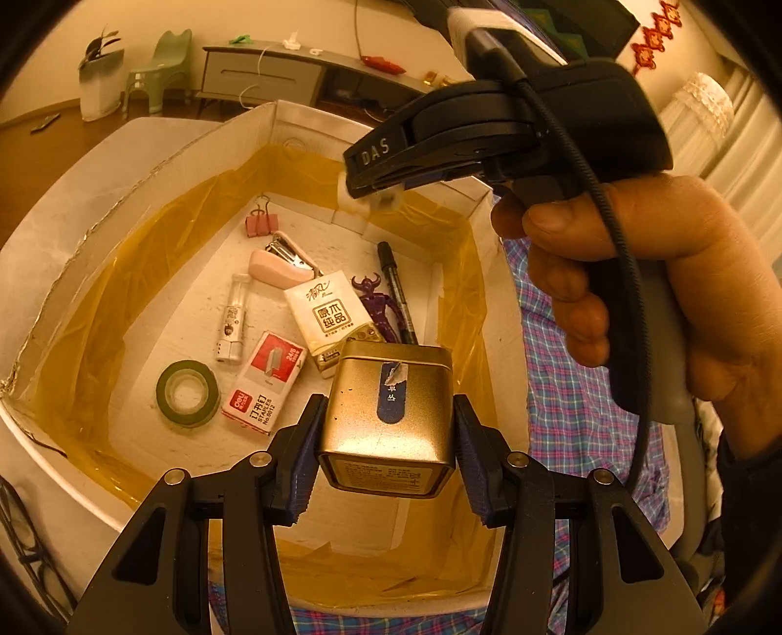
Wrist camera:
Q1. To reach the gold tin at <386, 442>, which way would the plaid cloth at <579, 431> need to slide across the image, right or left?
A1. left

Q2. The gold tin at <386, 442> narrower than 8.8 cm?
A2. yep

Q3. hey, quick one: if someone slid the gold tin at <386, 442> over to the plaid cloth at <579, 431>, would it be getting closer to the camera or farther from it?
A3. farther

